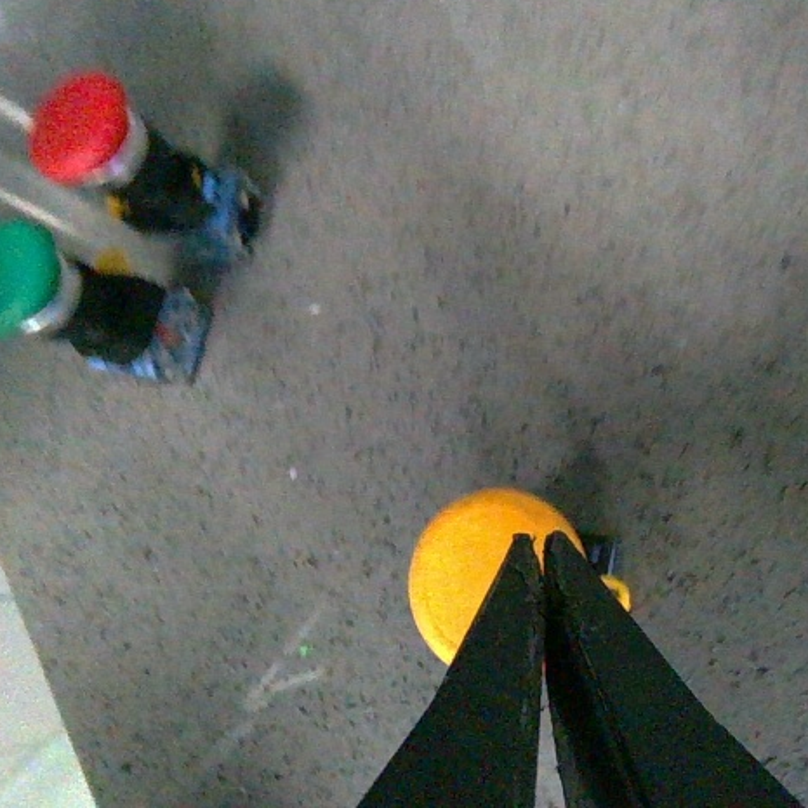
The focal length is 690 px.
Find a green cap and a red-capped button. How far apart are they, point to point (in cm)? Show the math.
Green cap: pixel (11, 270), depth ≈ 21.9 cm
Red-capped button: pixel (80, 122), depth ≈ 22.3 cm
Offset in the image plane ≈ 5.3 cm
Depth offset = 22.3 - 21.9 = 0.4 cm
Total distance = sqrt(offset in the image plane^2 + depth offset^2) = sqrt(5.3^2 + 0.4^2) = 5.3 cm
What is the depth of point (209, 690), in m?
0.230
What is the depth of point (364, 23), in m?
0.273
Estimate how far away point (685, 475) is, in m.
0.199
